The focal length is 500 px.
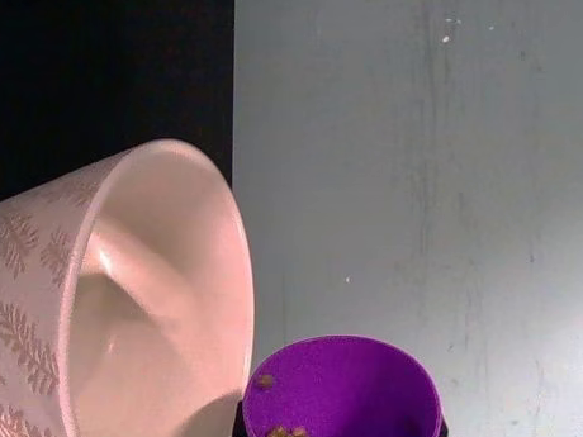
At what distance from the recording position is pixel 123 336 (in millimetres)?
238

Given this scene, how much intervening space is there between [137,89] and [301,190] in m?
0.43

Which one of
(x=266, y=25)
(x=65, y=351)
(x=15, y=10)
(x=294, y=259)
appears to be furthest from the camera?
(x=266, y=25)

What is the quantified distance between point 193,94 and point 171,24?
4.8 cm

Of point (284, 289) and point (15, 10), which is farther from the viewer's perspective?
point (284, 289)

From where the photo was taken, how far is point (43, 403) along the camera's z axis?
0.13 m

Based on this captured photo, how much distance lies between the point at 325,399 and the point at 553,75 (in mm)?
627

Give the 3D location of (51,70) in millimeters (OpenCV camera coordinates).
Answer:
(-109, -68, 231)

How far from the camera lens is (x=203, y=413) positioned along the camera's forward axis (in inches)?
8.72

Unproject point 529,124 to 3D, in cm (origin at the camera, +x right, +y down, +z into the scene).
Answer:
(30.6, -12.1, 63.6)

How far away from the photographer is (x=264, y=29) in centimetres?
75.8

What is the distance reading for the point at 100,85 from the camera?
0.26 metres

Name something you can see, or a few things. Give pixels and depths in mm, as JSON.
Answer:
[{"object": "cup", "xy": [341, 428], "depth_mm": 157}, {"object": "bowl", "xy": [51, 347], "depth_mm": 125}]

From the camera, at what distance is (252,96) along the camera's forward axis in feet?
2.47

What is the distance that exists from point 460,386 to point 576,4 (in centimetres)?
51.4

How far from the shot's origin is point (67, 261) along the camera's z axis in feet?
0.42

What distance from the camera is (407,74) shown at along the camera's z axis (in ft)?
2.26

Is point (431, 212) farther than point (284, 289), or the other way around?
point (284, 289)
